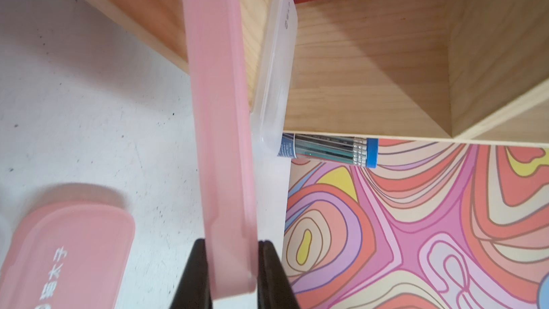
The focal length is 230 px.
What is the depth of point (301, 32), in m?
0.347
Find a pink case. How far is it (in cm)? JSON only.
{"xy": [72, 240], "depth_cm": 14.7}
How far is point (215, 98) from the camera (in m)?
0.075
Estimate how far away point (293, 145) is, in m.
0.415
